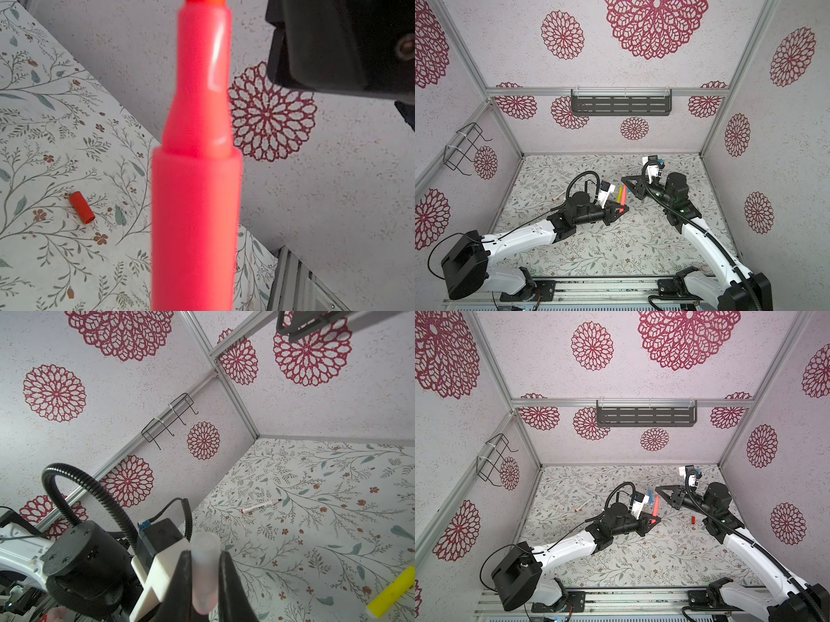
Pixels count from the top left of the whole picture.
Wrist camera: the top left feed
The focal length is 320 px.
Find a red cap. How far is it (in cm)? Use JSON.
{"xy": [81, 206], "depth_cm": 40.1}
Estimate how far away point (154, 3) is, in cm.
59.6
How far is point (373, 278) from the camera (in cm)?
62.6
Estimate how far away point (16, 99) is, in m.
0.465
